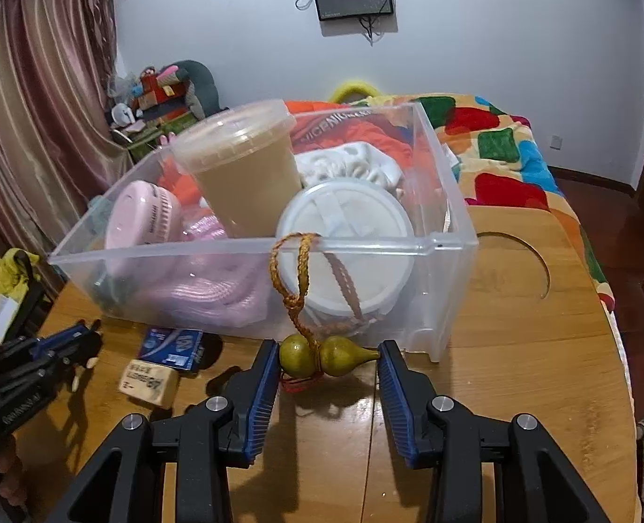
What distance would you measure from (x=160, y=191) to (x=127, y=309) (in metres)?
0.09

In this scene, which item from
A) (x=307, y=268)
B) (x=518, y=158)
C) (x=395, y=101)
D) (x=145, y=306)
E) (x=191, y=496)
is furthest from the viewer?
(x=395, y=101)

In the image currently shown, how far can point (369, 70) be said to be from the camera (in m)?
1.36

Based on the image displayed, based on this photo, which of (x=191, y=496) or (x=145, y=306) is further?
(x=145, y=306)

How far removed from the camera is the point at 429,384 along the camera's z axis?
0.273 ft

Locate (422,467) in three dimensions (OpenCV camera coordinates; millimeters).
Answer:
(27, 54, 59)

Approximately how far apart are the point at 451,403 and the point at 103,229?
0.26m

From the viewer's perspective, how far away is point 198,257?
0.10m

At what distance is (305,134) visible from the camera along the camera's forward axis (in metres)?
0.21

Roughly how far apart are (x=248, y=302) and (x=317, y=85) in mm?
1723

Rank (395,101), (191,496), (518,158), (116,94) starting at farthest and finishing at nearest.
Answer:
(116,94), (395,101), (518,158), (191,496)

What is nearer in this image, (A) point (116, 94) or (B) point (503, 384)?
(B) point (503, 384)

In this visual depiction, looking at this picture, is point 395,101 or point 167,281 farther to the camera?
point 395,101

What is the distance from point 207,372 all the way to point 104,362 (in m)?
0.10

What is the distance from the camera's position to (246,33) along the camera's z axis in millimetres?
1292

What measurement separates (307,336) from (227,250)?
46 mm

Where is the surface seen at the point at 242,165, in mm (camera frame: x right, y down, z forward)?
(-36, -44, 124)

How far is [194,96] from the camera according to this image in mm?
1476

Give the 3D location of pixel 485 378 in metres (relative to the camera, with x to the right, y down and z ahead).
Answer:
(0.080, 0.056, 0.117)

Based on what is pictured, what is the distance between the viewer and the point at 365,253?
8.7 centimetres

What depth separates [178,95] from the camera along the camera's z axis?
1.43 meters

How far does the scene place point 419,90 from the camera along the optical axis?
1384 mm

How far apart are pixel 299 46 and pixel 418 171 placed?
165.7cm
